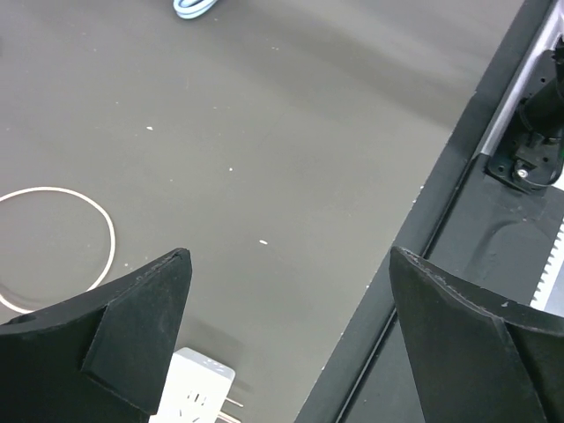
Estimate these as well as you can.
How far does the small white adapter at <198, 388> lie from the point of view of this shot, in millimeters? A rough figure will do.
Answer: 278 millimeters
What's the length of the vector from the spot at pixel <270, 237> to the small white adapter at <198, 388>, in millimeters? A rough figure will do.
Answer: 158 millimeters
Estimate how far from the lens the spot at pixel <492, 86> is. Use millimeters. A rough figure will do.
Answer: 439 millimeters
